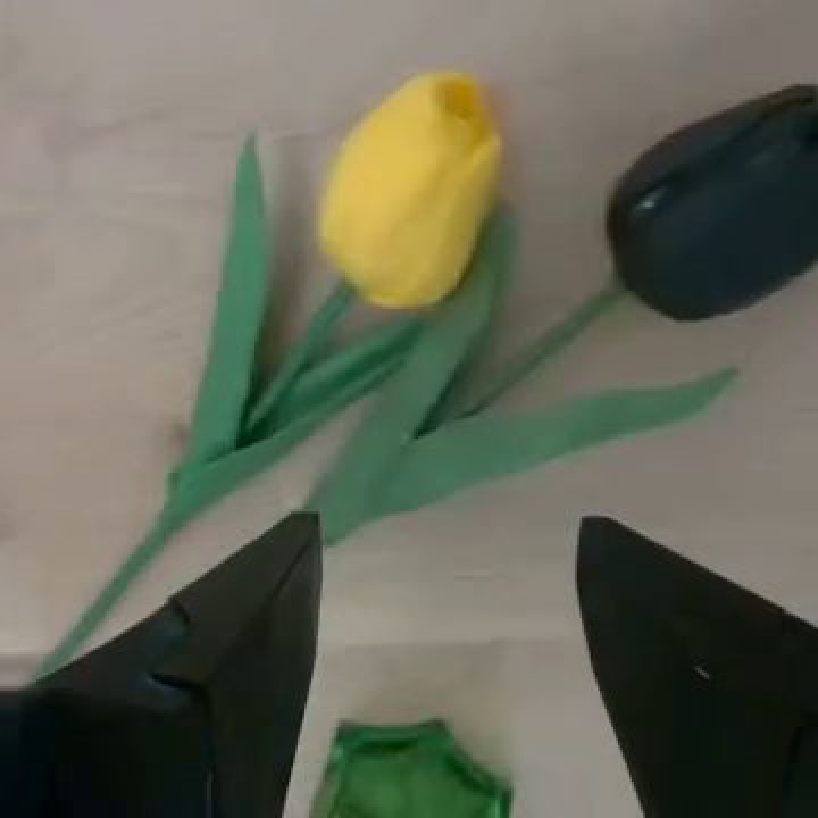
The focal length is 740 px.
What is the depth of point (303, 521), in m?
0.100
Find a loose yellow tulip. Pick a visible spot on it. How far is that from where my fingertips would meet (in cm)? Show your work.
Where the fingertips would meet: pixel (457, 539), depth ≈ 10.9 cm
Loose yellow tulip: pixel (412, 187), depth ≈ 13.6 cm
Ahead = object depth - fingertip depth = 13.6 - 10.9 = 2.7 cm
Right of the fingertips ≈ -0.6 cm
Down from the fingertips ≈ -6.0 cm
Distance = √(ahead² + right² + down²) = √(2.7² + (-0.6)² + (-6.0)²) = 6.6 cm
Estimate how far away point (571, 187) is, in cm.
15.8
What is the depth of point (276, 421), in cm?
18.8
